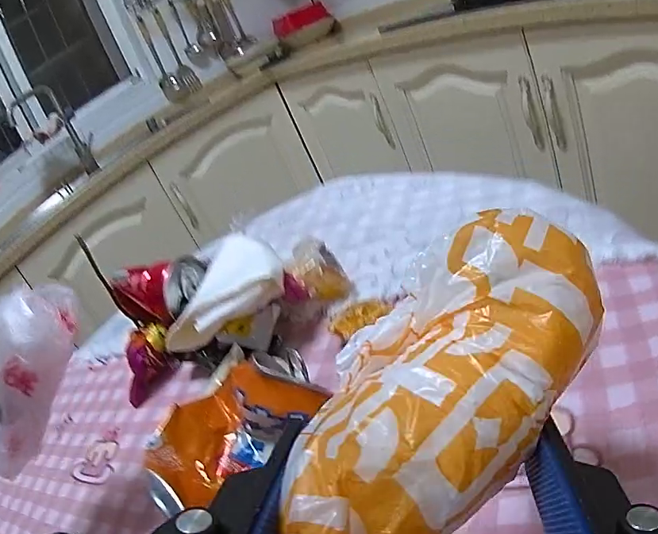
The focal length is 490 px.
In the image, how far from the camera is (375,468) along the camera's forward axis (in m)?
0.091

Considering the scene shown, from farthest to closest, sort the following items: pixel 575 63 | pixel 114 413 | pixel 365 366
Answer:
1. pixel 575 63
2. pixel 114 413
3. pixel 365 366

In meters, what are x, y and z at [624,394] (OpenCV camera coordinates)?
(0.124, 0.054, 0.176)

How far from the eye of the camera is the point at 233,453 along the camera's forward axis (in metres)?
0.226

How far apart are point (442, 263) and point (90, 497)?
0.980 ft

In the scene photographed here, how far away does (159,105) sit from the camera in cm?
172.8

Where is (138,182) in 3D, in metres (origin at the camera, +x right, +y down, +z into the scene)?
(-0.497, -0.219, 1.192)

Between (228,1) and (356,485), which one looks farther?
(228,1)

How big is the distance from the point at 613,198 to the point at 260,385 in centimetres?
79.3

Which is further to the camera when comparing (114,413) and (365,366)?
(114,413)

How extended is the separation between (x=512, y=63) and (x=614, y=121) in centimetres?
20.7

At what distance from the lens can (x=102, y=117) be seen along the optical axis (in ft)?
5.357

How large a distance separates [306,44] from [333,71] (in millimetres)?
738

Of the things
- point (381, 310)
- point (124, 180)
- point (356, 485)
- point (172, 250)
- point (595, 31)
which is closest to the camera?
point (356, 485)

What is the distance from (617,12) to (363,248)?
0.555m

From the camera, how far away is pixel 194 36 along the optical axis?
173.3 cm

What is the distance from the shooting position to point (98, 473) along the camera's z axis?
0.995 feet

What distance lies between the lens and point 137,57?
166.8 centimetres

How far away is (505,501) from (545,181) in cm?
83.0

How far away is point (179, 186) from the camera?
4.122 ft

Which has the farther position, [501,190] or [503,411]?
[501,190]

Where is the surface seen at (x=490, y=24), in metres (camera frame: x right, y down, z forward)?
(0.262, -0.430, 0.747)

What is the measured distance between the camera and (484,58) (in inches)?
31.68
